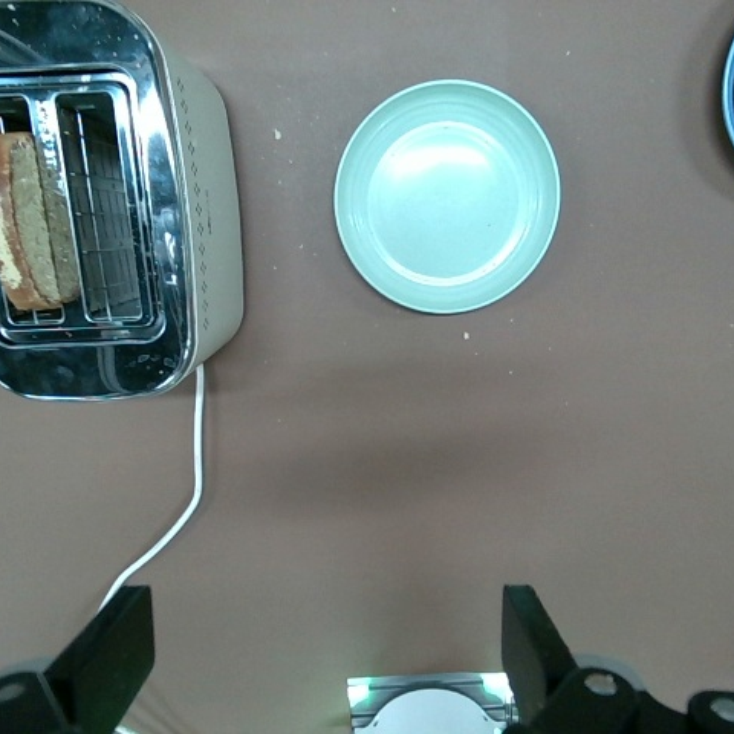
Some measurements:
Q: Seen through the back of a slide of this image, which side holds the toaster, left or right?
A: right
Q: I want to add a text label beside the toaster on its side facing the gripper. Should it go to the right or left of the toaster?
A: right
